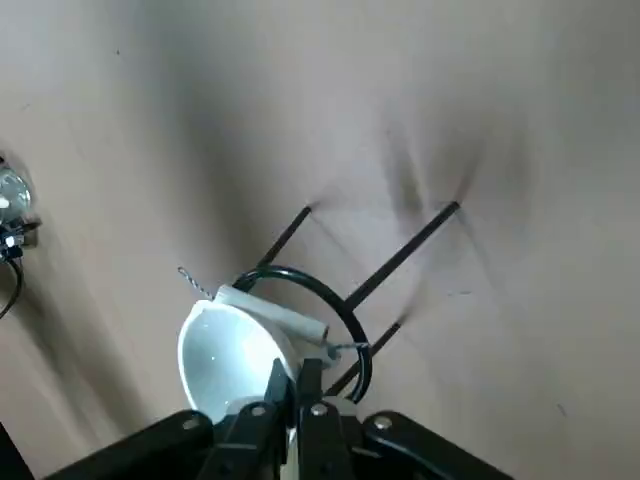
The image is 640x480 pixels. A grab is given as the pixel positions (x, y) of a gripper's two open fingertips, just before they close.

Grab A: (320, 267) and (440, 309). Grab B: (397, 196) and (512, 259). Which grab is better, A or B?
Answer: A

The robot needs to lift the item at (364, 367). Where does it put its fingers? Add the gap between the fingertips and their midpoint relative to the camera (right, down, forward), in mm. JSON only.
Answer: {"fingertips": [[335, 288], [416, 325]], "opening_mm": 43, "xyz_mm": [26, 31, 189]}

